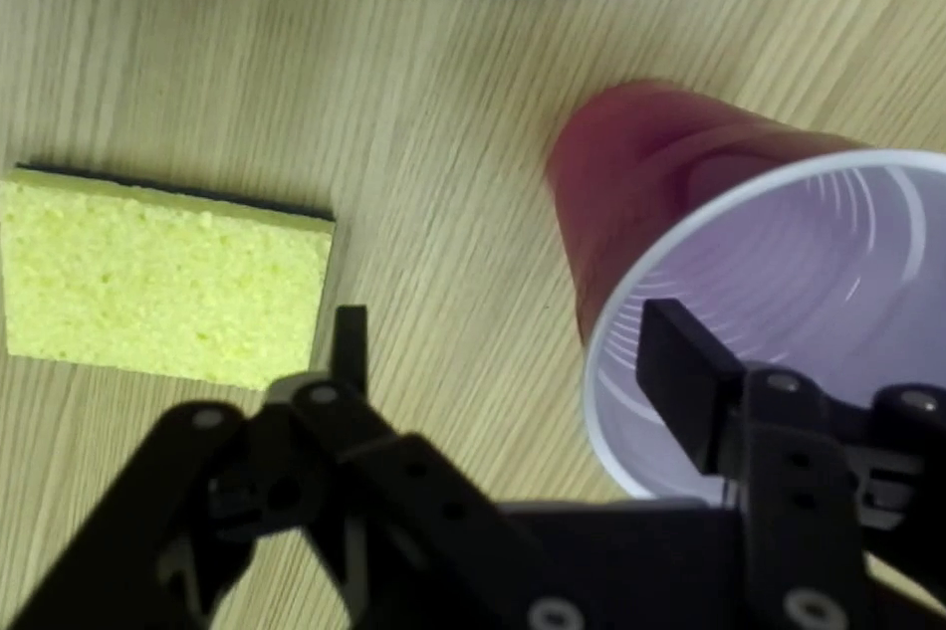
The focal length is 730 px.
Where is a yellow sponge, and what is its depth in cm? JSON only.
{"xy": [165, 280], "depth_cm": 25.4}
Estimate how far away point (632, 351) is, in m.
0.18
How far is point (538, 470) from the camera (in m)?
0.32
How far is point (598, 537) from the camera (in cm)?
9.3
